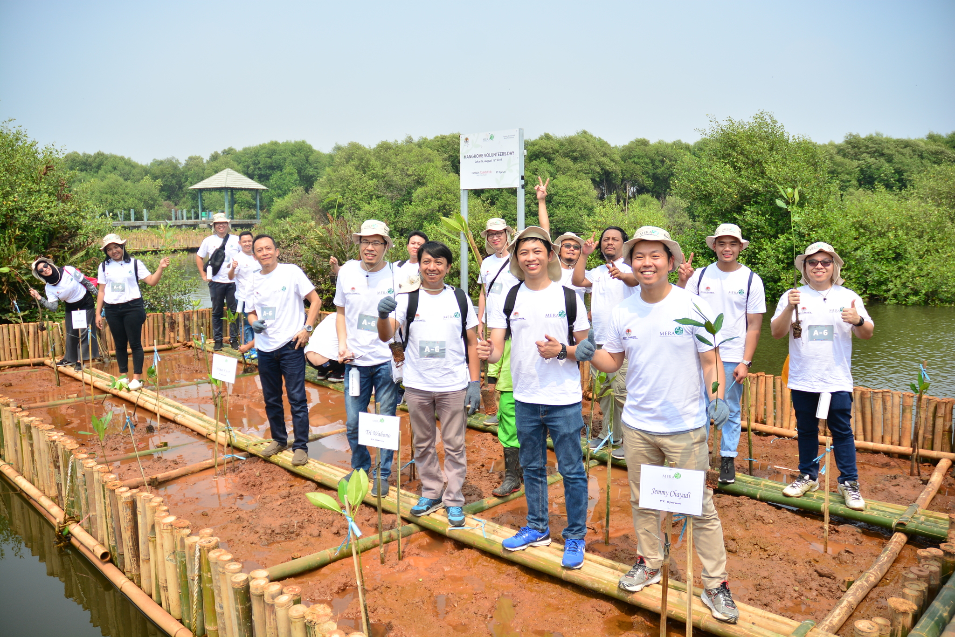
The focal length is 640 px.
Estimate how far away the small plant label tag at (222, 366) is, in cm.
582.0
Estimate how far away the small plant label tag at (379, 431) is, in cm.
405.9
